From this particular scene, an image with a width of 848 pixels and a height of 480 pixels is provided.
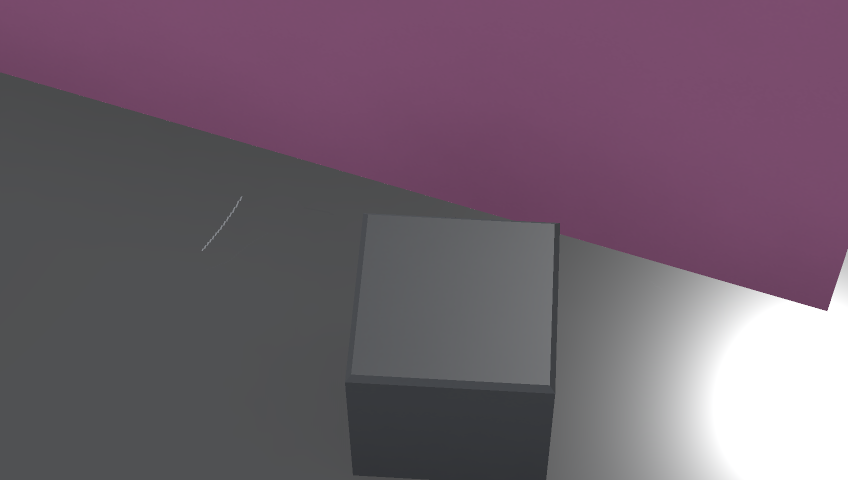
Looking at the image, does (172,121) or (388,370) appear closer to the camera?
(388,370)

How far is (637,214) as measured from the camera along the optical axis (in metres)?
0.367

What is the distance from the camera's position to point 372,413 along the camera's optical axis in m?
0.327

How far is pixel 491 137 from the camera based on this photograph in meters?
0.364

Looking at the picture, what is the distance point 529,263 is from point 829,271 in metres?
0.069

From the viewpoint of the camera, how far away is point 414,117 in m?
0.368

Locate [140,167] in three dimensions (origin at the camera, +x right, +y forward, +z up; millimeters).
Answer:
(-64, 394, 16)

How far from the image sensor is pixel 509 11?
33.2cm

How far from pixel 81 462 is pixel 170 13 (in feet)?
0.312

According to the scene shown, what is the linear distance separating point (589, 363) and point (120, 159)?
0.381 ft

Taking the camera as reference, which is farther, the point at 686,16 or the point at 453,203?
the point at 453,203

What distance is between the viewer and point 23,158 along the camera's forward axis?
396 millimetres

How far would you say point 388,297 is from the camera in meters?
0.328

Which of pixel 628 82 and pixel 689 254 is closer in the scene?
pixel 628 82

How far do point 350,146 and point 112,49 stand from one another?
5.7 centimetres

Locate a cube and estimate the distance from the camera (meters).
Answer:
(453, 348), 0.321 meters

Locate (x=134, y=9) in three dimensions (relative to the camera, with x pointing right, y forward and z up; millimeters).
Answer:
(-62, 373, 49)

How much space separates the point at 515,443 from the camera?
0.333 m
